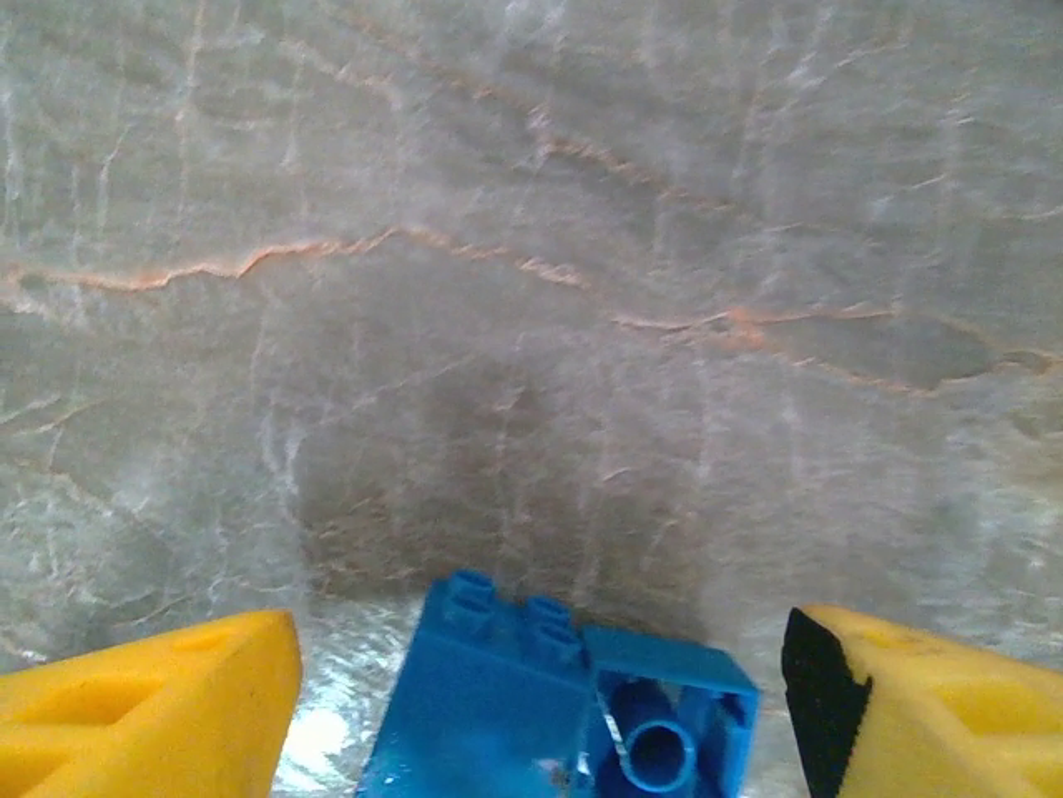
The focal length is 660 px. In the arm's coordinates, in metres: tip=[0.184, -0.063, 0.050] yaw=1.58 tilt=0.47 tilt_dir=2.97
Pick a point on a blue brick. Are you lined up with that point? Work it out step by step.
Blue brick: pixel (499, 707)
Where the gripper would land: (514, 566)
Gap right in the picture ≈ -0.005 m
Gap up in the picture ≈ -0.014 m
Picture right, in the arm's axes = (cos(yaw), sin(yaw)) = (cos(1.58), sin(1.58)) = (-0.009, 1.000)
Picture up, in the arm's axes = (-sin(yaw), cos(yaw)) = (-1.000, -0.009)
Move = gap right × picture right + gap up × picture up = -0.005 × (-0.009, 1.000) + (-0.014) × (-1.000, -0.009) = (0.014, -0.005) m
New position = tip + move = (0.184, -0.063) + (0.014, -0.005) = (0.198, -0.068) m
Distance to move = √(0.014² + (-0.005)²) = 0.015 m
Lined up (within 0.02 m)? 0.015 < 0.02, so yes
